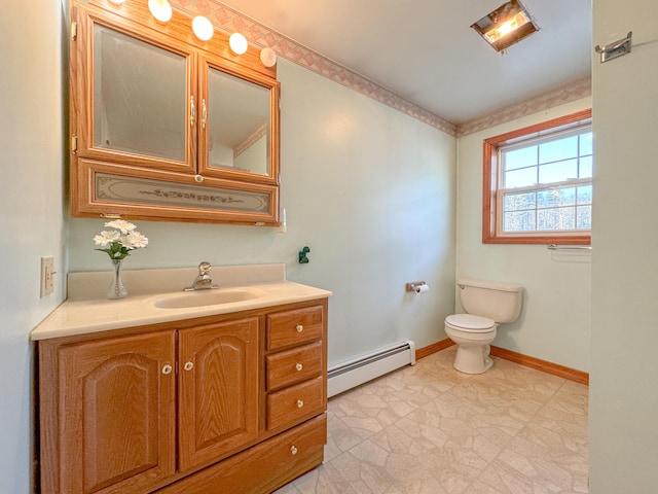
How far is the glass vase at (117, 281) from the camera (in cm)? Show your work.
Endpoints: (117, 259), (117, 299)
True span: about 17.1 cm
Apparent span = 299 - 259 = 40 px
Focal length: about 260 px
Depth = focal length * true span / apparent span = 260 * 17.1 / 40 = 111.2 cm
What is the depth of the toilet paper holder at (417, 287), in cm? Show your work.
Endpoints: (405, 289), (427, 287)
True span: about 20.8 cm
Apparent span = sqrt((427 - 405)^2 + (289 - 287)^2) = 22 px
Depth = focal length * true span / apparent span = 260 * 20.8 / 22 = 245.8 cm
